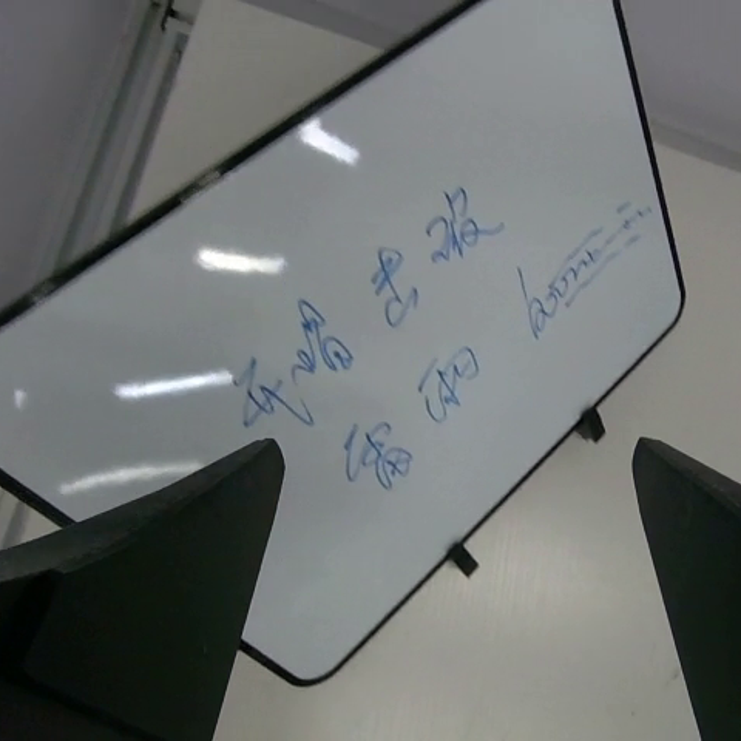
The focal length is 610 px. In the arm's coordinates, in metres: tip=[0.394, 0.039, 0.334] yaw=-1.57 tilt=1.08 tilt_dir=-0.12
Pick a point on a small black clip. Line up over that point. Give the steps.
Small black clip: pixel (460, 556)
Going straight down, the gripper lands at: (373, 475)
Error right in the image ≈ 0.073 m
Error up in the image ≈ -0.058 m
Image right, in the arm's axes = (cos(yaw), sin(yaw)) = (cos(-1.57), sin(-1.57)) = (0.001, -1.000)
Image up, in the arm's axes = (-sin(yaw), cos(yaw)) = (1.000, 0.001)
Move = error right × image right + error up × image up = 0.073 × (0.001, -1.000) + (-0.058) × (1.000, 0.001) = (-0.058, -0.073) m
New position = tip + move = (0.394, 0.039) + (-0.058, -0.073) = (0.336, -0.034) m
Distance to move = √((-0.058)² + (-0.073)²) = 0.093 m
Lined up before the move (within 0.02 m)? 0.093 ≥ 0.02, so no
